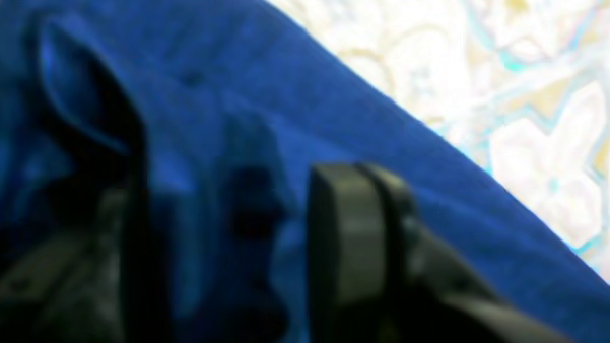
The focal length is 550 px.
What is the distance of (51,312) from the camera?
0.240ft

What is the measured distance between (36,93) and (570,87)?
0.19m

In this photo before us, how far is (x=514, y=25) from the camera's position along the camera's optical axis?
199mm

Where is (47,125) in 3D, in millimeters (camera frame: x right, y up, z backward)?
(-49, 9, -102)

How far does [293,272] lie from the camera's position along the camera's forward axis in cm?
13.3

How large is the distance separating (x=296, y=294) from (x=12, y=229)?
0.07m

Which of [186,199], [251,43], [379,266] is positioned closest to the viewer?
[379,266]

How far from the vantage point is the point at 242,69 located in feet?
0.43

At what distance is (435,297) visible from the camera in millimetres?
81

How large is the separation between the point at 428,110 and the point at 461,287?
10.3 centimetres

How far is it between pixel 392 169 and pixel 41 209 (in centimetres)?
10.0

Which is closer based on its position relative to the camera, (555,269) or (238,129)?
(238,129)

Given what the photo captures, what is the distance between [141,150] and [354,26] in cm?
7.9

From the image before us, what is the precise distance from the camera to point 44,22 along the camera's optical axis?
107 millimetres

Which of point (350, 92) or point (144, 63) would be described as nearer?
point (144, 63)

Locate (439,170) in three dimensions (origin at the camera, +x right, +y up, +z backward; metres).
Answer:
(0.041, -0.001, -0.177)

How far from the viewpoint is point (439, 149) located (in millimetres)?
176

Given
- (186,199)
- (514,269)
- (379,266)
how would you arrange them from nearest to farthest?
(379,266)
(186,199)
(514,269)

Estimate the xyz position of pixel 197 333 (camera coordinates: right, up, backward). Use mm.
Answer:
(-25, -37, -121)

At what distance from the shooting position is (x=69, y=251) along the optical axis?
8.7cm

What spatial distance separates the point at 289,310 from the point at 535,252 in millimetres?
112

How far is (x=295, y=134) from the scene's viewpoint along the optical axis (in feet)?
0.47

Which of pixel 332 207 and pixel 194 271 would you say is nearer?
pixel 332 207
